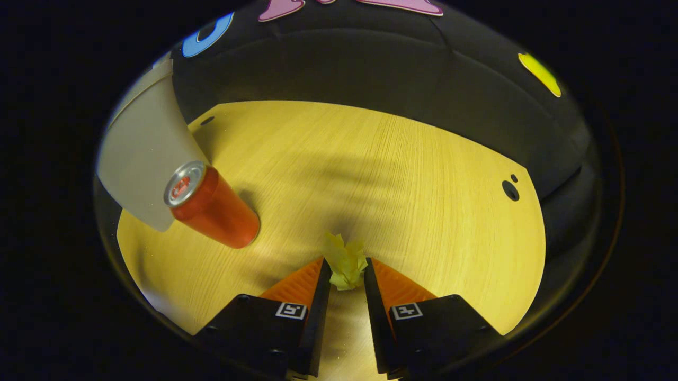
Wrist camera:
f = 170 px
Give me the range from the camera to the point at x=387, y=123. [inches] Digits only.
12.1

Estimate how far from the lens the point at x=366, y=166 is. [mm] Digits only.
240

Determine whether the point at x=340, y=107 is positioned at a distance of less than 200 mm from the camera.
no

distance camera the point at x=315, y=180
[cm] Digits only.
22.6

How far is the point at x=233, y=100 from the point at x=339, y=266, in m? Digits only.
0.636

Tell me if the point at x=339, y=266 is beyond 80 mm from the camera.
yes

